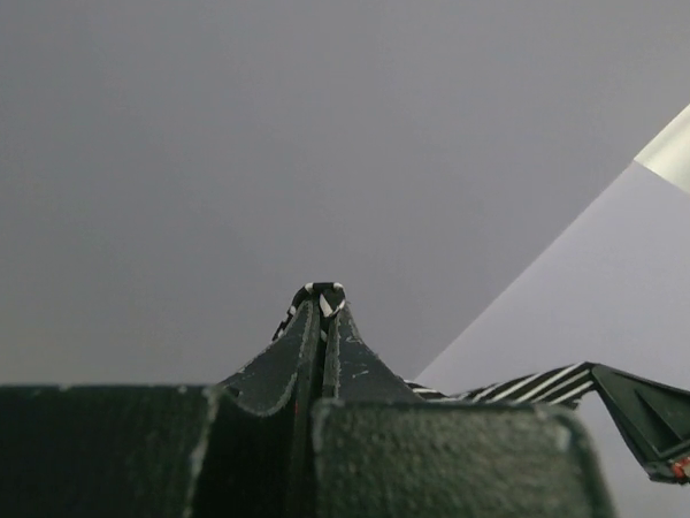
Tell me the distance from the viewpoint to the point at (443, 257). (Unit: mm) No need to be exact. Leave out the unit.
698
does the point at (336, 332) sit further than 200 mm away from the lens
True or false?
False.
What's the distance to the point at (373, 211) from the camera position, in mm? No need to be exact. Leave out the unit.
550
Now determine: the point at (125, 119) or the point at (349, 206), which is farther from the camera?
point at (349, 206)
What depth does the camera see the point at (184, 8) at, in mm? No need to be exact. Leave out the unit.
316
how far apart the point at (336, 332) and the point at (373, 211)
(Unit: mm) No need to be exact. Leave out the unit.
445
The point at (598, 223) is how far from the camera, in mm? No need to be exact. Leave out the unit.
811
